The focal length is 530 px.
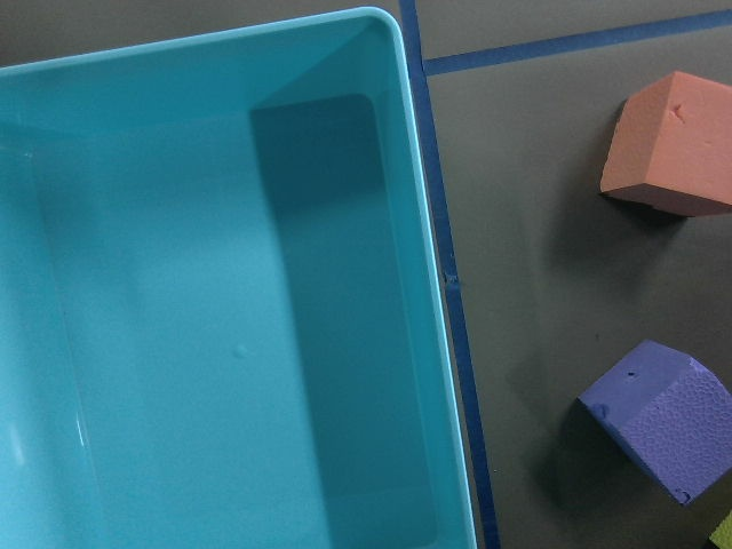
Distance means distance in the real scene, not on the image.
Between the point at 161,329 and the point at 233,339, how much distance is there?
47 mm

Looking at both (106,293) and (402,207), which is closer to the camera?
(402,207)

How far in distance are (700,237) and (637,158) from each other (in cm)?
8.7

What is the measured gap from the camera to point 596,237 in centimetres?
34.3

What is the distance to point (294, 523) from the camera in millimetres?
357

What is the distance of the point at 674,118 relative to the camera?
284 millimetres

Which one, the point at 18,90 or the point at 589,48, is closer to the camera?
the point at 18,90

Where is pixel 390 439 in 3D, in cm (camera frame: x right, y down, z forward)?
(1.6, 10.8, 35.3)

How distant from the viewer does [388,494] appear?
35.6cm

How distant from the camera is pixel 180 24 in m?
0.332

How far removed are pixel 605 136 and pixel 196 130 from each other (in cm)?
25.9

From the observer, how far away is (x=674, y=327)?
0.348 m

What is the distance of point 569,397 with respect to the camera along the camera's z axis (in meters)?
0.352

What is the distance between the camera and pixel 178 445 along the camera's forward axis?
35.3 centimetres

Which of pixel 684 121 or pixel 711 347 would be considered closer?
pixel 684 121

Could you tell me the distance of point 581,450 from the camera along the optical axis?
355mm

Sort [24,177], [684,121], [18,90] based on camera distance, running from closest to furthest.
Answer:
[18,90]
[684,121]
[24,177]

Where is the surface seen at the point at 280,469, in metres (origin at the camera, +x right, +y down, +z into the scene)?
(-0.057, 0.128, 0.354)

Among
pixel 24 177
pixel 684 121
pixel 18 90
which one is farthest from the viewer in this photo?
pixel 24 177

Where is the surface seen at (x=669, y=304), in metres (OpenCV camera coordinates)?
(0.198, 0.018, 0.347)

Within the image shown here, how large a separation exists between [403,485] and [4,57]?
37.6 cm

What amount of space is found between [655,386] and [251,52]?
28.3 centimetres

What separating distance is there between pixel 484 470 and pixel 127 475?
238mm
